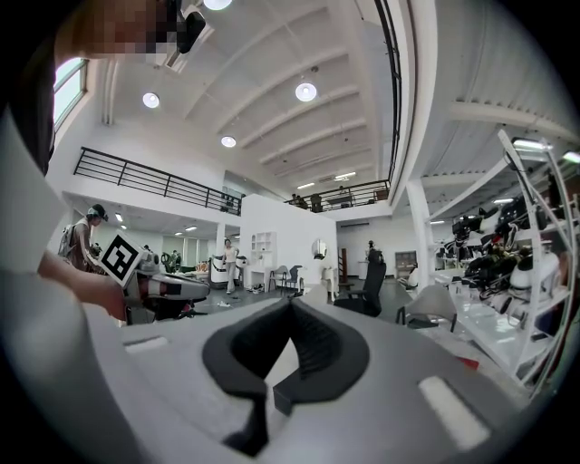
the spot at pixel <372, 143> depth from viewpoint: 4.94 metres
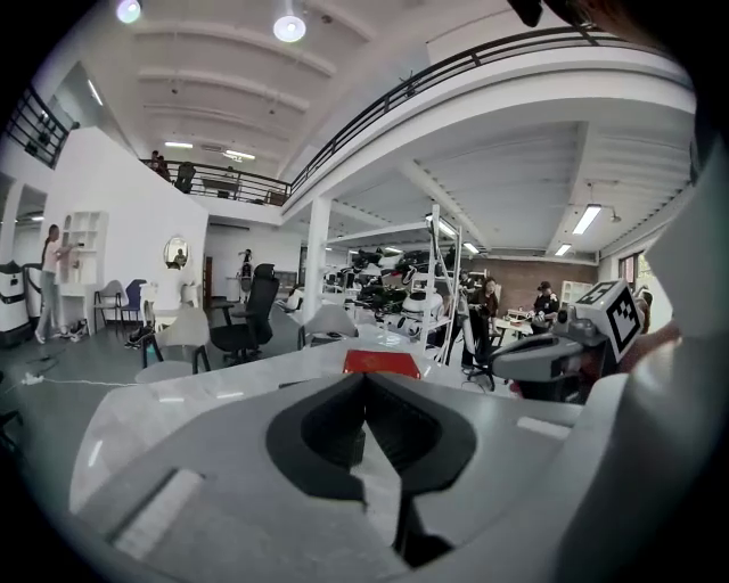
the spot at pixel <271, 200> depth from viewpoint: 4.46 metres
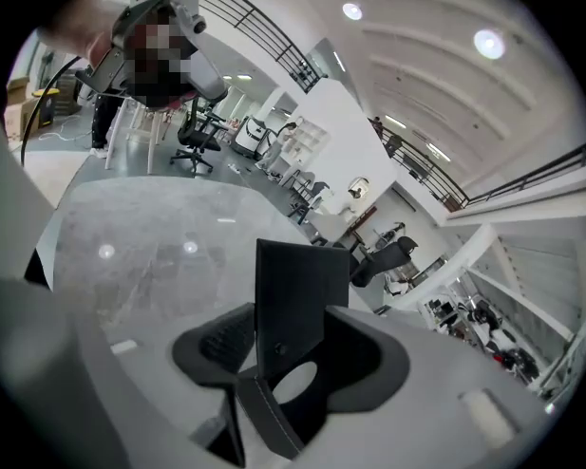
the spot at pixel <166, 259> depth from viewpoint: 0.19 metres
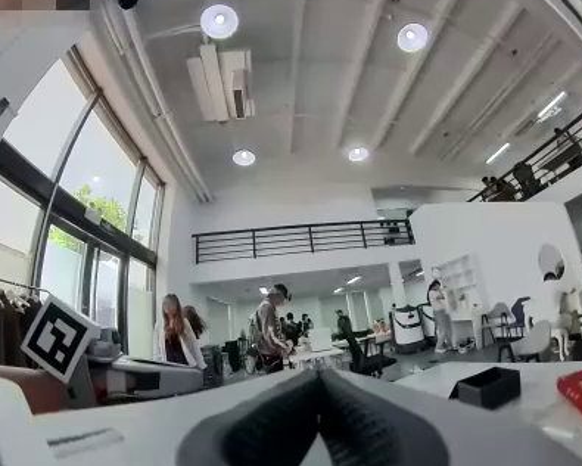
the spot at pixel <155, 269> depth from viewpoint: 4.14 metres
